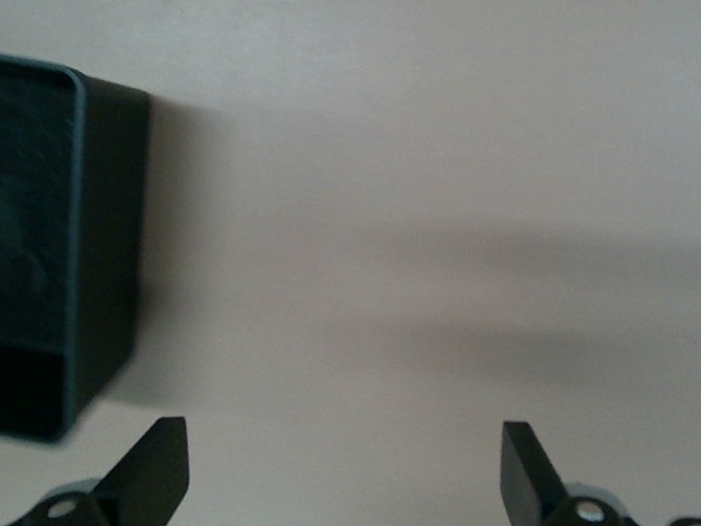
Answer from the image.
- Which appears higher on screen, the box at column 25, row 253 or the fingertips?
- the box at column 25, row 253
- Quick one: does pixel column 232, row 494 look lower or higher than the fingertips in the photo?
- lower
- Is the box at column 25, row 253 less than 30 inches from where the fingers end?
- yes
